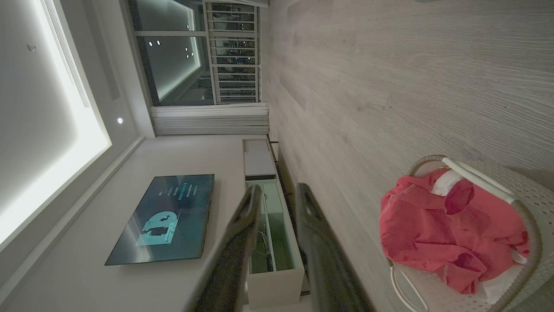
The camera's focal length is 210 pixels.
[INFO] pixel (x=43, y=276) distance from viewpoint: 1.6 m
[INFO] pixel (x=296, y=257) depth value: 1.4 m
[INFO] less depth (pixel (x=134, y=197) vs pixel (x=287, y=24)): Pixel (x=287, y=24)
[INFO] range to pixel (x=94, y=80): 3.2 m
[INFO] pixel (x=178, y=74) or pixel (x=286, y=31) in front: Pixel (x=286, y=31)
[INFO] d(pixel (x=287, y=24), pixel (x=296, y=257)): 2.1 m
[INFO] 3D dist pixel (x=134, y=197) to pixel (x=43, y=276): 1.0 m
